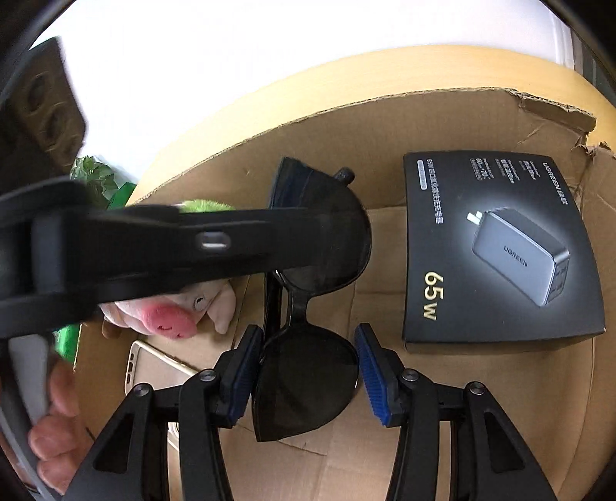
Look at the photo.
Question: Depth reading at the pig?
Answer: I'd say 13.3 cm.

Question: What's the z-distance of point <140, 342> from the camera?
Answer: I'd estimate 22.0 cm.

